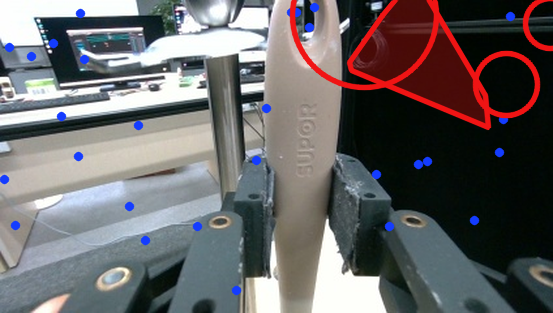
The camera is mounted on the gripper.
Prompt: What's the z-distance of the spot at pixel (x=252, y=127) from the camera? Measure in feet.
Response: 5.7 ft

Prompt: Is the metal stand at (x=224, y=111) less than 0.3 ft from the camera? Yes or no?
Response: No

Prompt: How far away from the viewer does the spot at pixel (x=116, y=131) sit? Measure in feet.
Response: 4.8 ft

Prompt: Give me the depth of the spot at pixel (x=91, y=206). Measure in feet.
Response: 6.3 ft

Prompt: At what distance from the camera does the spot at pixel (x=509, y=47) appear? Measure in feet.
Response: 2.8 ft

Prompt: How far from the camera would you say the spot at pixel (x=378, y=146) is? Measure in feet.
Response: 4.8 ft

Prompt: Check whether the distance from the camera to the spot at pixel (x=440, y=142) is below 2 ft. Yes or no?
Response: No

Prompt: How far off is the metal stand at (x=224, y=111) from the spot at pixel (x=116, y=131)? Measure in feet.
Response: 5.0 ft

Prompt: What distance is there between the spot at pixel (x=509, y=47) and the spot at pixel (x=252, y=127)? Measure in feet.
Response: 4.1 ft

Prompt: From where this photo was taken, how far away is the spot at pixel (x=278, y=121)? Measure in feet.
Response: 0.3 ft

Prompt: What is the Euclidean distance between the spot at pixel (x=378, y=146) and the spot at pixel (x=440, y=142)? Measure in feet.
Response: 1.1 ft

